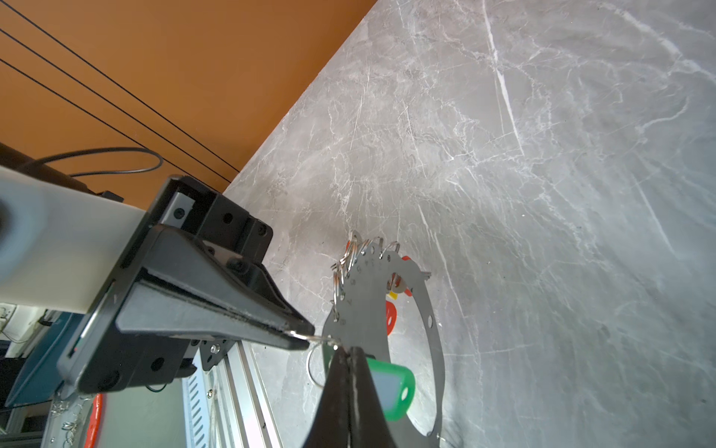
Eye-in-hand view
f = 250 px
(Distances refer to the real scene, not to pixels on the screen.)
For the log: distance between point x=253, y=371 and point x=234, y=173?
approximately 47.8 cm
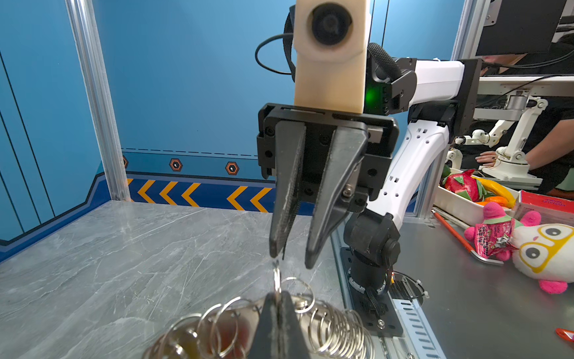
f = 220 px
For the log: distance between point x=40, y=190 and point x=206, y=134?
approximately 43.7 cm
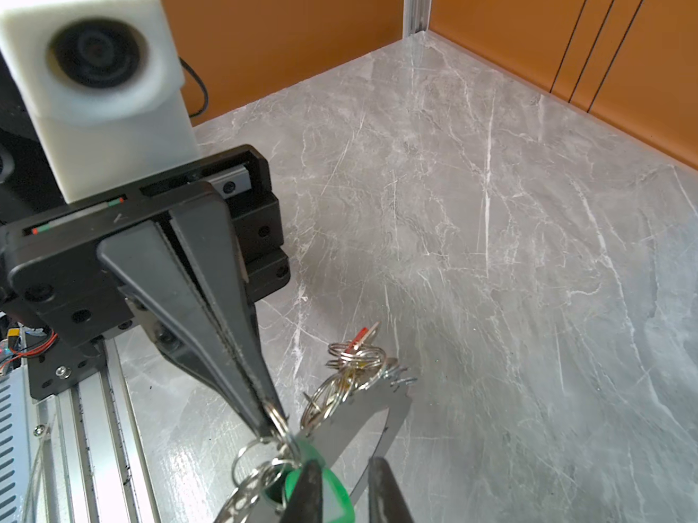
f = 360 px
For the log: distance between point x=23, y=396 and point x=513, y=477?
approximately 46.9 cm
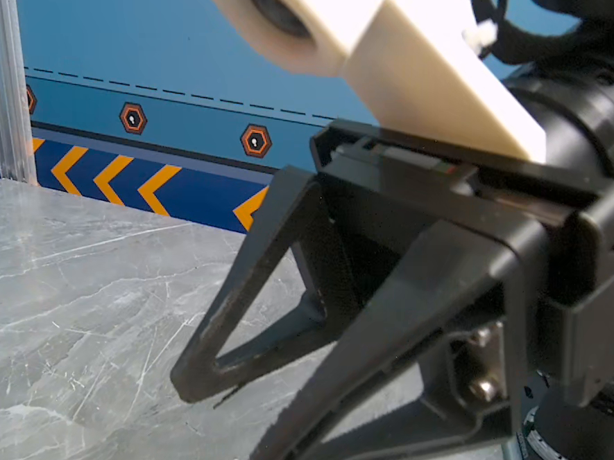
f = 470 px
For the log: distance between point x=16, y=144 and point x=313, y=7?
approximately 79.9 cm
